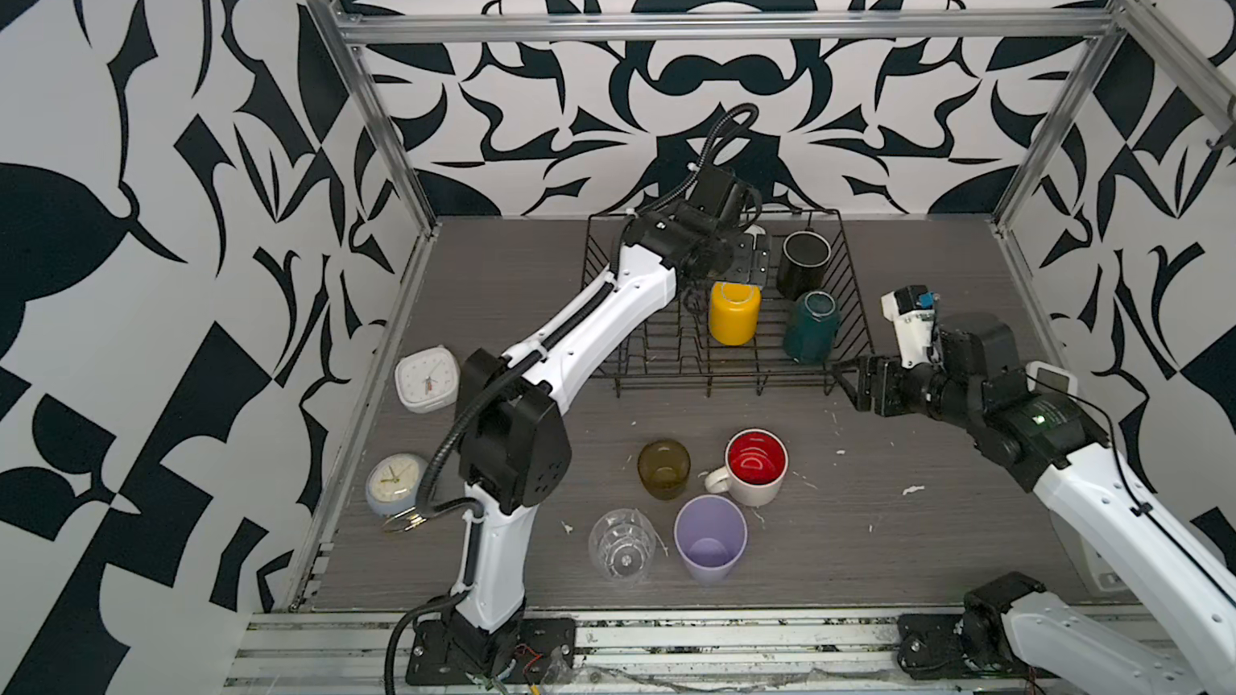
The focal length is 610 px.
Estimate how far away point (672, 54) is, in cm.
101.3
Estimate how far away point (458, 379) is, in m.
0.518
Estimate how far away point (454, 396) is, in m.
0.528
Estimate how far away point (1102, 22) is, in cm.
94.2
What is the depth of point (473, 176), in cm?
120.0
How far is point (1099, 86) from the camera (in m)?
1.009
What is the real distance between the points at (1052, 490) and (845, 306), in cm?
51.4
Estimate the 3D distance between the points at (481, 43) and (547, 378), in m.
0.707
